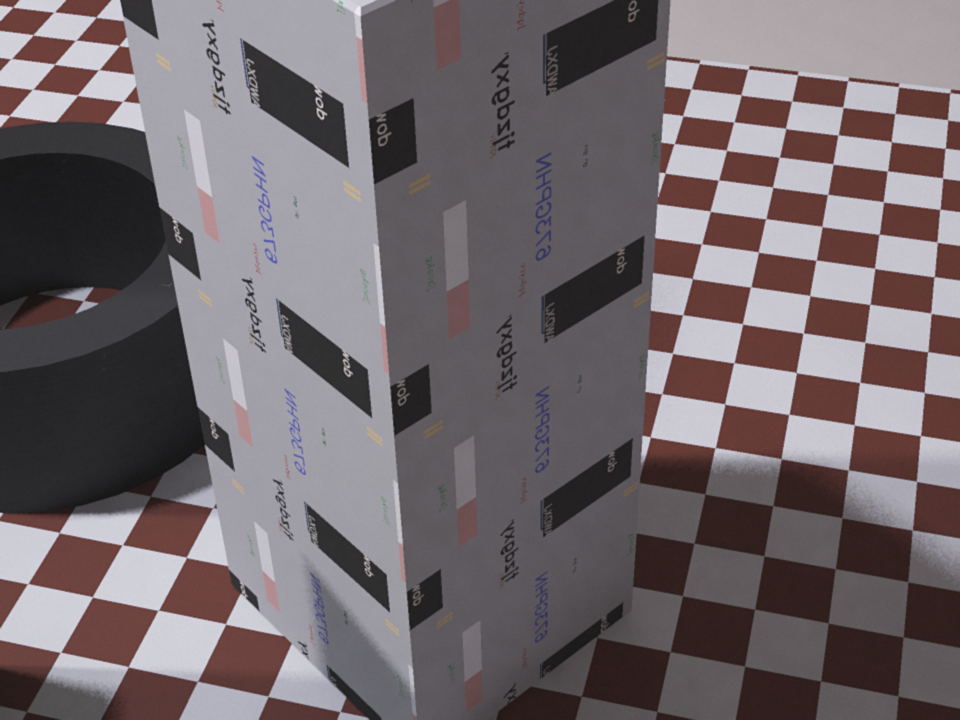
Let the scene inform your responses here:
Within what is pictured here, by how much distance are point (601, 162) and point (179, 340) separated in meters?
0.15

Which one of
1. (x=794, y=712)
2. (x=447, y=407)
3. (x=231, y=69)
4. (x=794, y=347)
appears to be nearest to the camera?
(x=231, y=69)

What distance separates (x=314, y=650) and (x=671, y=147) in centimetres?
23.3

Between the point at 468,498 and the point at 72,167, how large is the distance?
0.646 ft

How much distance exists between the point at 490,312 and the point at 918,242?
0.24 m

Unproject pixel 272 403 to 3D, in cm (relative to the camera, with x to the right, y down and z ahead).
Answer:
(-4.1, 0.9, 31.3)

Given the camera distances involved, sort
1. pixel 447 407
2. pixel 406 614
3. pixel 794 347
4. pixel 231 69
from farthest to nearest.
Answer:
1. pixel 794 347
2. pixel 406 614
3. pixel 447 407
4. pixel 231 69

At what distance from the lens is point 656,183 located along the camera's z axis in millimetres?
295

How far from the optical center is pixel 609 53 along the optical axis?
266mm

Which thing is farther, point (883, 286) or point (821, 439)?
point (883, 286)

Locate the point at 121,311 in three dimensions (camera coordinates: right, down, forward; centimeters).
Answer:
(-8.8, -1.2, 39.0)

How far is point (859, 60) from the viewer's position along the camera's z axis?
1.74 m

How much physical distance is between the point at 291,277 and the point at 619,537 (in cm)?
11.2

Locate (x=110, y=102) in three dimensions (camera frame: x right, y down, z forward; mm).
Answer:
(-128, -89, 551)

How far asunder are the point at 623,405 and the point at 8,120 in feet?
0.99

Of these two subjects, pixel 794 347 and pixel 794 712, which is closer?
pixel 794 712

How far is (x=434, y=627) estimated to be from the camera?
12.57 inches

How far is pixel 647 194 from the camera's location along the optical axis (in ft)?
0.97

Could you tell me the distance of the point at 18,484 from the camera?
0.40 meters

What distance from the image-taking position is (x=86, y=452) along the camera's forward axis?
1.302 ft

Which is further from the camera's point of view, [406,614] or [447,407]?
[406,614]

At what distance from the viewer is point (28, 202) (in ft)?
1.48

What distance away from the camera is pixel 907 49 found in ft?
5.74
